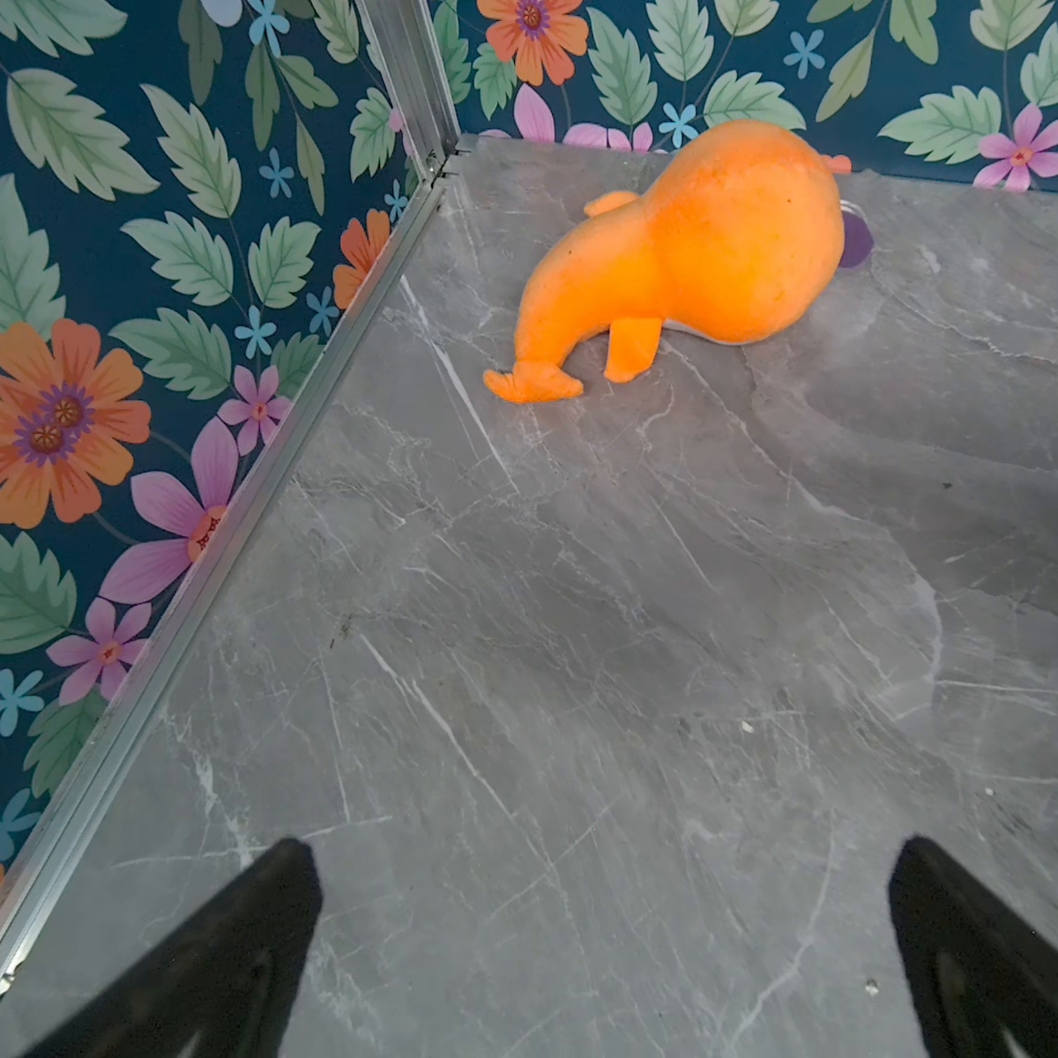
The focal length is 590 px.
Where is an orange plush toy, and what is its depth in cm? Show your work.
Location: (715, 255)
Opposite edges: (489, 388), (831, 176)
Size in the image = sqrt((831 - 489)^2 + (388 - 176)^2) = 402 px
Actual size: about 22.5 cm
Depth = focal length * actual size / size in the image = 590 * 22.5 / 402 = 33.0 cm
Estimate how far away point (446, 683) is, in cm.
30.6
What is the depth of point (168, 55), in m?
0.328
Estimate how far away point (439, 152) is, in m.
0.518
